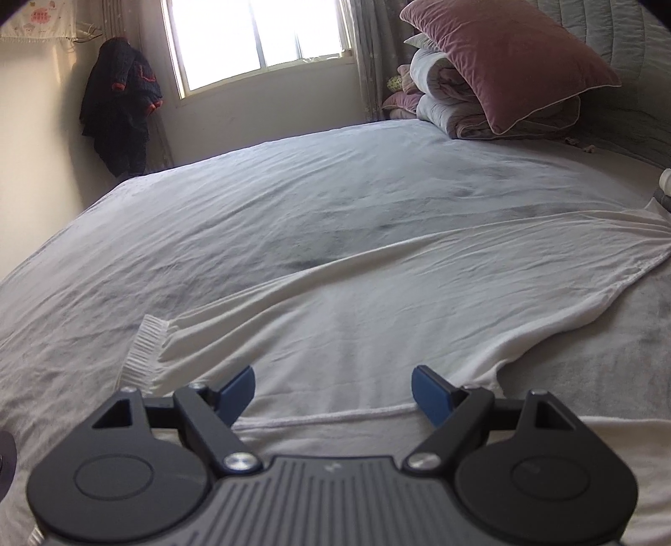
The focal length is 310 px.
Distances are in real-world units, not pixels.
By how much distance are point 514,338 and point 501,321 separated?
2.3cm

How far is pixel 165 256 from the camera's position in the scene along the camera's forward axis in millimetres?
380

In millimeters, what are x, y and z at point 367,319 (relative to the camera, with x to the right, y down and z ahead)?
(24, 16, 216)

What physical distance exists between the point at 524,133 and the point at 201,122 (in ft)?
7.122

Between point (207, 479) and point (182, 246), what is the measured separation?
1.328 feet

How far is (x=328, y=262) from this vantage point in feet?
0.954

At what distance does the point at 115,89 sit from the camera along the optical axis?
4.448 feet

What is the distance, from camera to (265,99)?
6.322 feet

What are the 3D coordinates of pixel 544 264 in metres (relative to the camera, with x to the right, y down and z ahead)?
(0.188, -0.028, 0.231)

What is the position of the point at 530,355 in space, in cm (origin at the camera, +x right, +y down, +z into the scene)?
(12.0, 3.5, 16.0)

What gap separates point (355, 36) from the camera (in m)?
1.580

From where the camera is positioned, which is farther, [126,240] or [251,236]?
[126,240]

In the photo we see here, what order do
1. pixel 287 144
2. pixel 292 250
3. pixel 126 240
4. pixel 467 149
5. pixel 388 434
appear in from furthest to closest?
pixel 287 144 → pixel 467 149 → pixel 126 240 → pixel 292 250 → pixel 388 434

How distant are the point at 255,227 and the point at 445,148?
0.494 meters

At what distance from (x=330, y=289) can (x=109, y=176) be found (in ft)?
7.804

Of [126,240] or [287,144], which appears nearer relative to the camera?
[126,240]

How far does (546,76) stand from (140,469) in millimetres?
850

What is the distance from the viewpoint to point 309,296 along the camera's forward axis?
0.251 m

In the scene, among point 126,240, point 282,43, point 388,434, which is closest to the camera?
point 388,434

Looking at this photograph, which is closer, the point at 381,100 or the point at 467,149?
the point at 467,149

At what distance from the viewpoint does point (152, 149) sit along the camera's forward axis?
190.7 cm

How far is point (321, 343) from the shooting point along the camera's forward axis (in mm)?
204

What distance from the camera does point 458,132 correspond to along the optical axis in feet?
2.393
